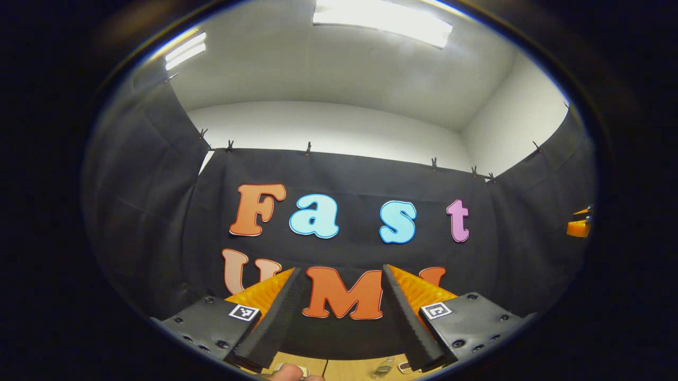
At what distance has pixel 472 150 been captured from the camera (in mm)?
1252

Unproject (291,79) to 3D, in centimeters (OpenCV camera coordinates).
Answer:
(-41.2, -111.3, 109.2)

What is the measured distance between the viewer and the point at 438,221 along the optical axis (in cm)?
52.3

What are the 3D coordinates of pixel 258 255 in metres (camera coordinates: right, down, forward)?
(-0.281, 0.252, 0.499)

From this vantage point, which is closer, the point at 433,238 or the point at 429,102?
the point at 433,238

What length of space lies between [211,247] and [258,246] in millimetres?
230

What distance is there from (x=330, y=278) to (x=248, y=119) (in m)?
1.461

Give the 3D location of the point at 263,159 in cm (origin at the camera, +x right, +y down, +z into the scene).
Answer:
(-33.3, -16.7, 67.7)

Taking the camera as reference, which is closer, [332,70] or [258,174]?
[258,174]

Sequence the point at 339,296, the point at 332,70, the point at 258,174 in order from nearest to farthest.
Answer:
the point at 339,296
the point at 258,174
the point at 332,70

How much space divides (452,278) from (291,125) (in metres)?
1.432

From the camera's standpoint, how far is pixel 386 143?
1.177 metres

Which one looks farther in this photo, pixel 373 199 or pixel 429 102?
pixel 429 102

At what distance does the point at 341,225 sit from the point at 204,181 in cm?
66.0

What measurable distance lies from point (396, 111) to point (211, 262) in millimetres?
1821

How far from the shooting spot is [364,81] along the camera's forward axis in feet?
3.607

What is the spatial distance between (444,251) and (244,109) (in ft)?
6.154

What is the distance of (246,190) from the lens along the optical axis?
591 millimetres

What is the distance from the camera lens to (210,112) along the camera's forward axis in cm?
118.7

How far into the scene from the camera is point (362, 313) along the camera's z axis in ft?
1.313

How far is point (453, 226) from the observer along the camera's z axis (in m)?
0.498

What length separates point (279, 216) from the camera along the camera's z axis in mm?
558

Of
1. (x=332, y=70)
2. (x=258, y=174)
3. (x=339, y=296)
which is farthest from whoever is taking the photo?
(x=332, y=70)
